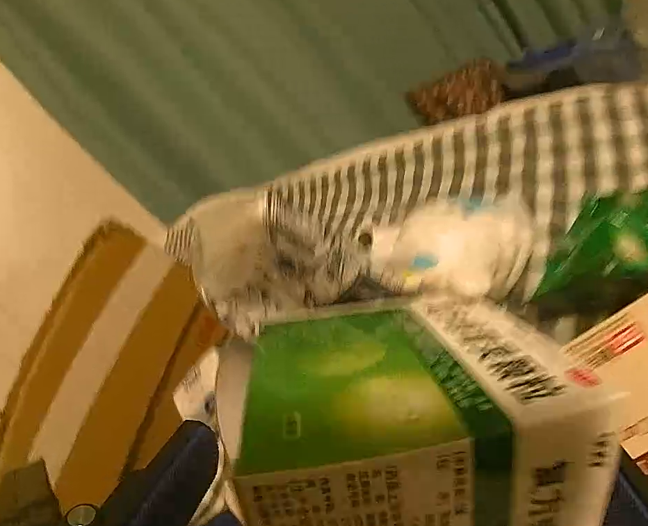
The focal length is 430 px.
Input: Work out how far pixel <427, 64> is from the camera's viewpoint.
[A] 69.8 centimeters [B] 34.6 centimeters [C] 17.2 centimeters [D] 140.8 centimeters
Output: D
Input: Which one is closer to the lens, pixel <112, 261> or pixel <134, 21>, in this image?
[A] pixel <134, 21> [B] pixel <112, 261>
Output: B
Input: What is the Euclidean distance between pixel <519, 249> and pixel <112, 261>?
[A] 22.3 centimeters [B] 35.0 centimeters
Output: B
